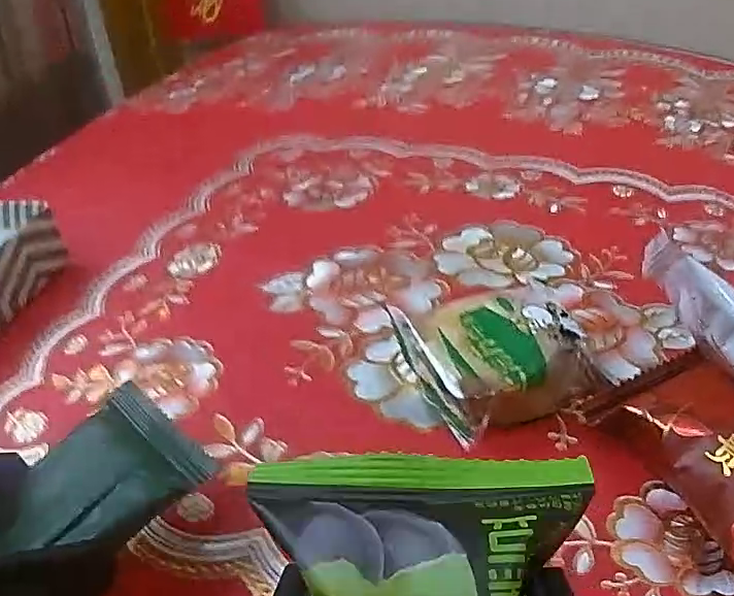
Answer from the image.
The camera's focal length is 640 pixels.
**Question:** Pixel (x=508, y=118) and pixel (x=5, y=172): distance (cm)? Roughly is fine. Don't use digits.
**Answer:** Fifty-nine centimetres.

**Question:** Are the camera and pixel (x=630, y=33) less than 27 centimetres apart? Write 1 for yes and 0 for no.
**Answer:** 0

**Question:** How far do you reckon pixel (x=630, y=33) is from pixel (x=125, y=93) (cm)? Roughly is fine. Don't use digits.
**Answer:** Sixty-one centimetres.

